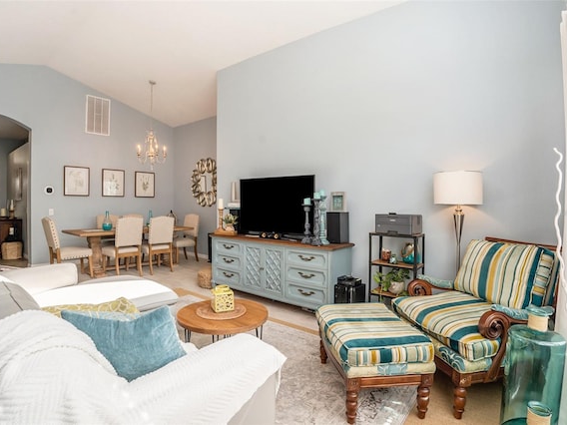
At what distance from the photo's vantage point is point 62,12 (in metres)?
3.91

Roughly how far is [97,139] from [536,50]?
22.3 feet

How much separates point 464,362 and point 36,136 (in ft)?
22.4

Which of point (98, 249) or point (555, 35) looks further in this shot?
point (98, 249)

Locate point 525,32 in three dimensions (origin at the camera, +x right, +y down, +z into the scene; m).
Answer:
(1.99, -1.48, 2.72)

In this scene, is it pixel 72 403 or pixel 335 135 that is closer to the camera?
pixel 72 403

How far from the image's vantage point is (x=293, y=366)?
2369mm

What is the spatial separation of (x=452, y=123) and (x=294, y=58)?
213 centimetres

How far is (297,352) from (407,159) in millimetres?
2156

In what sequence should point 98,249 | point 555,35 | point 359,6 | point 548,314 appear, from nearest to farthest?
point 548,314 < point 555,35 < point 359,6 < point 98,249

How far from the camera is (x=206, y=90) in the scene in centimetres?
564

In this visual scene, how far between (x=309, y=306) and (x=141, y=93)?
17.1ft

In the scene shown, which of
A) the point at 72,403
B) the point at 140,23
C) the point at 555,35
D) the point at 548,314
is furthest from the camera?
the point at 140,23

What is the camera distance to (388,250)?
3365 millimetres

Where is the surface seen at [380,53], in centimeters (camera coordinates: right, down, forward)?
(104, -170, 347)

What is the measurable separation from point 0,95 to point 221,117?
3.67 meters

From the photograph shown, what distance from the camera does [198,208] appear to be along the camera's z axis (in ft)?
22.5

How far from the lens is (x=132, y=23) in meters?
4.10

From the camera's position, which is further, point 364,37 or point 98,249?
point 98,249

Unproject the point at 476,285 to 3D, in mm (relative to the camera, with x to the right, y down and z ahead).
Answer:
(1451, 552, 2471)

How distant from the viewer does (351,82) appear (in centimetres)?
368

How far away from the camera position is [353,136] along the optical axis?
12.1 feet

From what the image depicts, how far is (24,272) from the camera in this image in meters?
2.33
